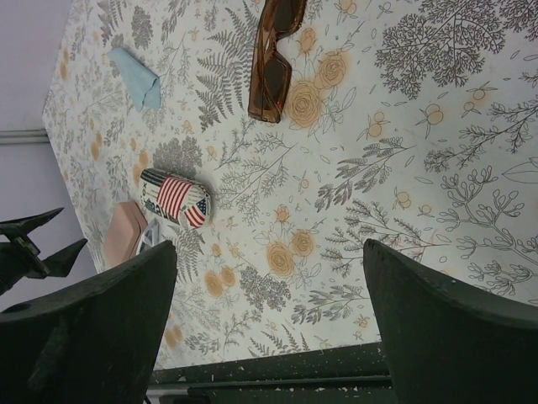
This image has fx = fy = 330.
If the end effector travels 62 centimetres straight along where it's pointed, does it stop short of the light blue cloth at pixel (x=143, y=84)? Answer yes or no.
no
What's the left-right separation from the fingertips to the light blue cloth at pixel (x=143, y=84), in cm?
About 19.1 centimetres left.
